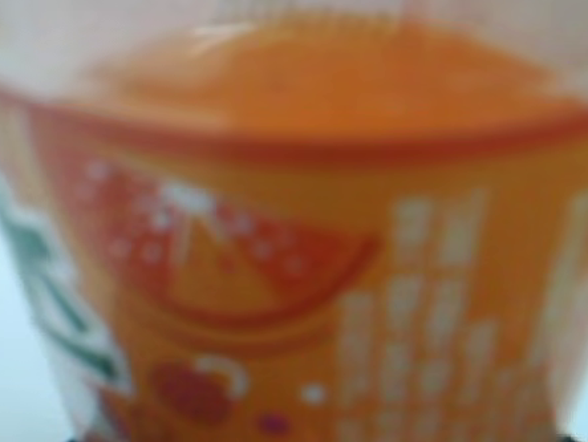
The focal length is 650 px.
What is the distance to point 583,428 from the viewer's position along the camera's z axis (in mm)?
187

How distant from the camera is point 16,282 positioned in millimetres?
244

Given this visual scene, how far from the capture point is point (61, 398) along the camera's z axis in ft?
0.664

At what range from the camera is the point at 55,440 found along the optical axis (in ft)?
0.629
